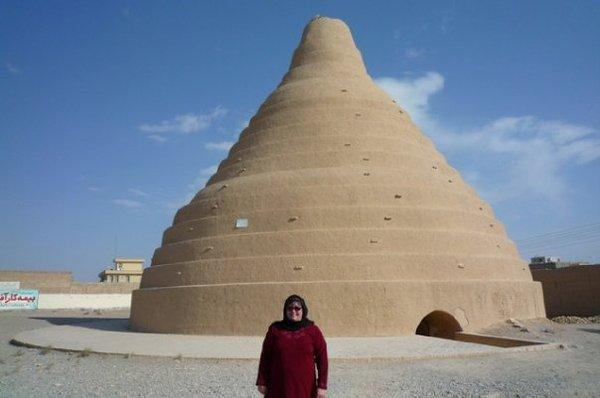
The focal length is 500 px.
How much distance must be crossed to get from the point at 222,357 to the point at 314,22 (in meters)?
18.5

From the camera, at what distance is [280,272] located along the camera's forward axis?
576 inches

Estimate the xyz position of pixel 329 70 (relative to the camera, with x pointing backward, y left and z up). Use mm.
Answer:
(-22062, -1307, 5694)

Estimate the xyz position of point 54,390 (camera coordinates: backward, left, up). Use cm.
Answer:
(-834, 411, -321)

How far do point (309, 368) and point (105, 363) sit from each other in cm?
771

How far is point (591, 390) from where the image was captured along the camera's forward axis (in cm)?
772

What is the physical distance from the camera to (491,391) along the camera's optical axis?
7.53 m

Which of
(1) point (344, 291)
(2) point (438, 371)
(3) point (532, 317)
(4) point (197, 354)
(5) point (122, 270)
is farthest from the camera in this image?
(5) point (122, 270)

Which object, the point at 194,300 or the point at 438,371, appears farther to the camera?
the point at 194,300

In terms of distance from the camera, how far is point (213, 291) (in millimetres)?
14859

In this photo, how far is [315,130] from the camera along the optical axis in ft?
61.2

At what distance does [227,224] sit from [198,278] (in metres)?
2.03

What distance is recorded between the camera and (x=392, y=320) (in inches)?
538

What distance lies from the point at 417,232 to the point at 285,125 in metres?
6.99

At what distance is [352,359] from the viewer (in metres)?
10.1

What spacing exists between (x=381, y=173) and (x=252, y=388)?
10259mm

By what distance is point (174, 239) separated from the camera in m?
18.4

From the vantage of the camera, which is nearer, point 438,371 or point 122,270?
point 438,371

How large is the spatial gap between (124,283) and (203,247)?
28148mm

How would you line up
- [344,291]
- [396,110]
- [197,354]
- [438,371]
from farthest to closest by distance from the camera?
[396,110]
[344,291]
[197,354]
[438,371]

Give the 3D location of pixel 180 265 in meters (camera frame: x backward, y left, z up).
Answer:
(-16.53, 3.97, -2.21)

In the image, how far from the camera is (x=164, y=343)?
1298cm

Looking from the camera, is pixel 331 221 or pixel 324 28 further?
pixel 324 28
